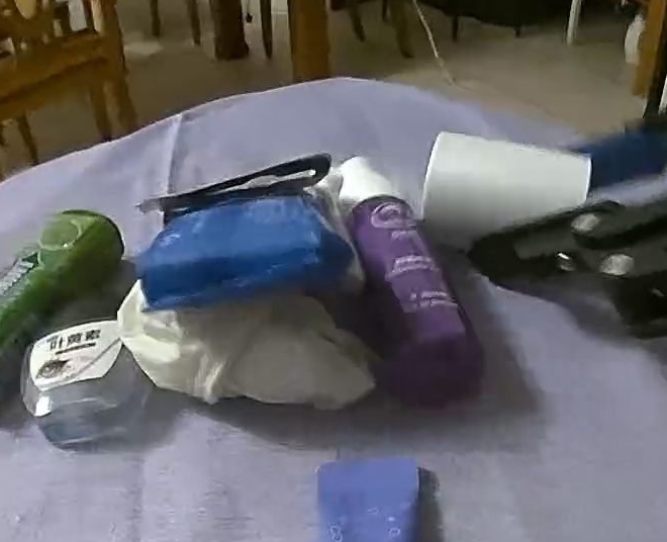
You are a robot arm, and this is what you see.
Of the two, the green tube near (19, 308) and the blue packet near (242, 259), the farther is the green tube.
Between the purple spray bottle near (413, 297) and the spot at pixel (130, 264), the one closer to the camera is the purple spray bottle near (413, 297).
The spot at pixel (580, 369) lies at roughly 18 cm from the camera.
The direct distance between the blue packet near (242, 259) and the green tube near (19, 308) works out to 8 cm.
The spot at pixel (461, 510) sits 14 cm from the camera.
